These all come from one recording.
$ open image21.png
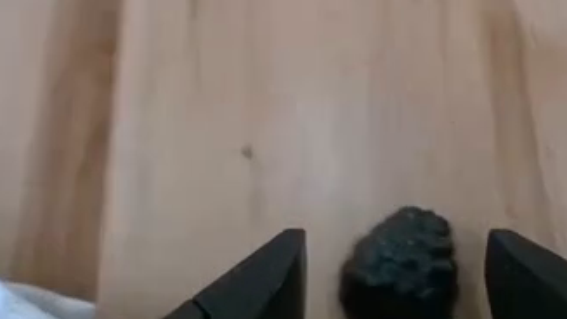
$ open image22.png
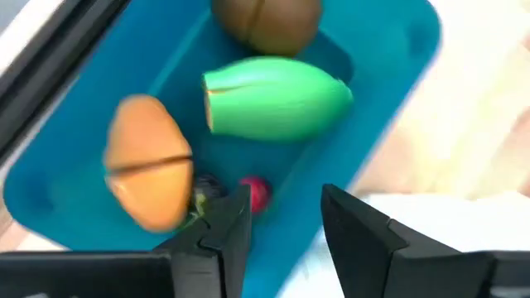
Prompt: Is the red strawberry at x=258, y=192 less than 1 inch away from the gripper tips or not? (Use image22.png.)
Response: no

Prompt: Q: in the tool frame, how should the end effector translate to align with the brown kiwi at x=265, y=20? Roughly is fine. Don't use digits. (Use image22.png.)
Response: left: zero inches / up: three inches

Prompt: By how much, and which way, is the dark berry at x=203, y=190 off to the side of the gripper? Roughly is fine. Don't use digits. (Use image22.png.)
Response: left: two inches

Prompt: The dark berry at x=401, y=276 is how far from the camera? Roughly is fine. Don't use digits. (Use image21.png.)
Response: four inches

